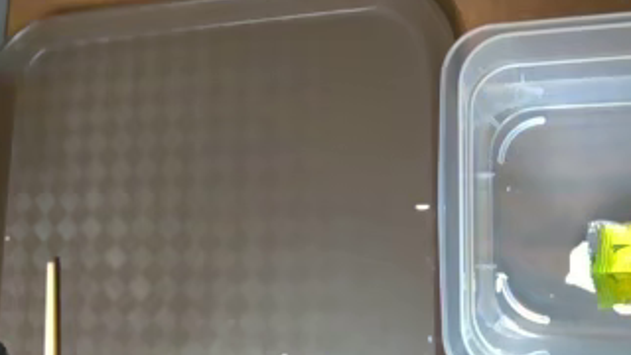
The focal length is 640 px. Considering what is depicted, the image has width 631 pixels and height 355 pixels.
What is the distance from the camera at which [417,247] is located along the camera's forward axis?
1.092 feet

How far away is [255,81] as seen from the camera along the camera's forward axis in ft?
1.226

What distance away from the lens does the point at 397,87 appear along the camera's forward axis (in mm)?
348

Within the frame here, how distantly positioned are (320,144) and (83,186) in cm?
15.4

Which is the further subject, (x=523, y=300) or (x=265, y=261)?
(x=265, y=261)

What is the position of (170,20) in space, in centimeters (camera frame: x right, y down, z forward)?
(-8.9, -9.7, 39.5)

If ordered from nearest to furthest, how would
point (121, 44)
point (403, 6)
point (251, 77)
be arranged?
point (403, 6), point (251, 77), point (121, 44)

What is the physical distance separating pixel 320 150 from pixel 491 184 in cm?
9.4

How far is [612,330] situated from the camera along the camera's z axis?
0.973 ft

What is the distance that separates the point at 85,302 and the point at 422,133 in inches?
8.82

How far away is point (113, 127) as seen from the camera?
399 millimetres

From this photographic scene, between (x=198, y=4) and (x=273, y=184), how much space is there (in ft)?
0.402

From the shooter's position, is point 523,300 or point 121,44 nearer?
point 523,300

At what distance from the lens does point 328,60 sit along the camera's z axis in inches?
14.25

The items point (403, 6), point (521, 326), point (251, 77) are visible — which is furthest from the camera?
point (251, 77)

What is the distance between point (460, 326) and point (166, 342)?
0.546 feet

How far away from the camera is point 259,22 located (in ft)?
1.240

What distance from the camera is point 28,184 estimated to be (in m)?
0.412

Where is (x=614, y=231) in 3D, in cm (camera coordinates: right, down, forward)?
(13.0, 2.4, 27.6)

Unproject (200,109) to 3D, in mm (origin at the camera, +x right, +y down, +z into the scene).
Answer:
(-68, -41, 382)

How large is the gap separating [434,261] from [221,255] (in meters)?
0.120

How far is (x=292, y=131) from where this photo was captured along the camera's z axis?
0.363 metres

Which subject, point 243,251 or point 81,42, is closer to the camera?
point 243,251
